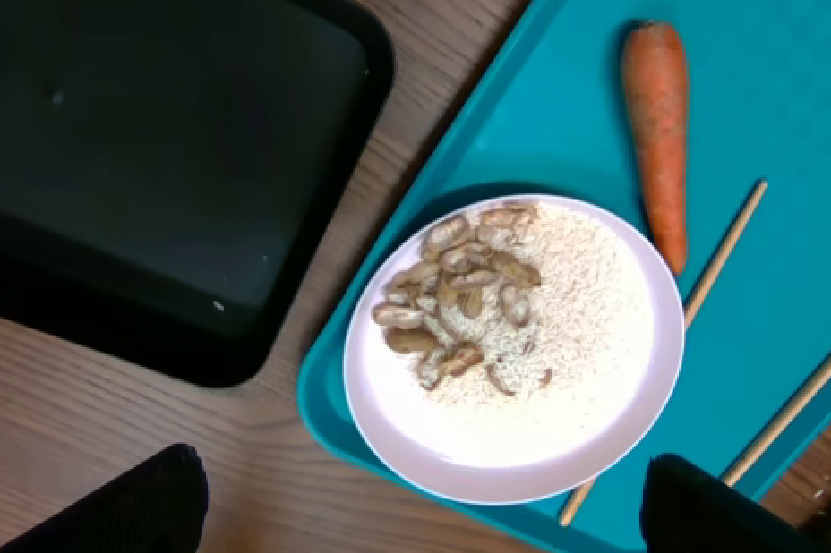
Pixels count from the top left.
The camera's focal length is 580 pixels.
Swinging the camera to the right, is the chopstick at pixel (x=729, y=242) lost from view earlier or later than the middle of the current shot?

Later

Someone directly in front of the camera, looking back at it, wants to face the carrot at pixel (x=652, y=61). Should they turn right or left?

Left

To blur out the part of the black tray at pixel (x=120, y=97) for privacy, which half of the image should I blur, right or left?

Left

